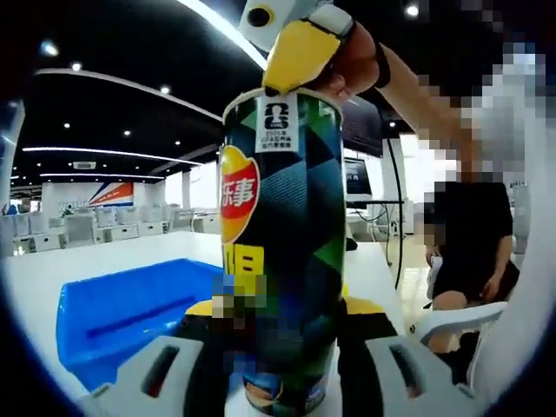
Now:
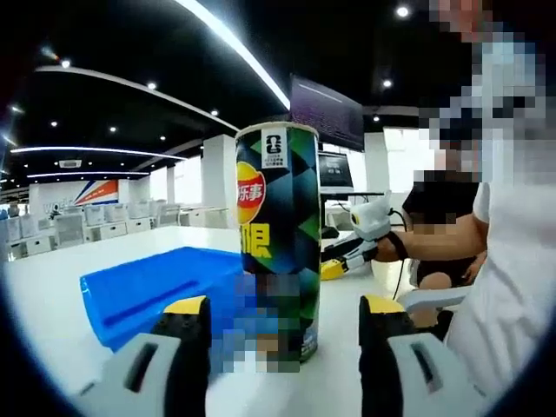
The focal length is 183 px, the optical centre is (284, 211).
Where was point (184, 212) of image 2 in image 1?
[198, 217]
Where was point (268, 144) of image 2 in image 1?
[268, 116]
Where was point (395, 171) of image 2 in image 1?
[411, 178]
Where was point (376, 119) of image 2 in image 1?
[392, 124]
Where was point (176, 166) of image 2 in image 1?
[192, 171]
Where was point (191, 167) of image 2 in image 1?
[207, 172]
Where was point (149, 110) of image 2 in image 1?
[164, 115]
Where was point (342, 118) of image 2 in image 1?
[361, 122]
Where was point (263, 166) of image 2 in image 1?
[258, 149]
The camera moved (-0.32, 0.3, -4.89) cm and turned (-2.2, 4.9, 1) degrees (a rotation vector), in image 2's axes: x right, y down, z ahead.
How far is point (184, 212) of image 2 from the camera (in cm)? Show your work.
Match in image 1: (198, 217)
Lens distortion: too large to triangulate
Estimated depth ≈ 275.2 cm
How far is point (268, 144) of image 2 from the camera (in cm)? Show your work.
Match in image 1: (268, 116)
Lens distortion: too large to triangulate
Estimated depth ≈ 11.1 cm
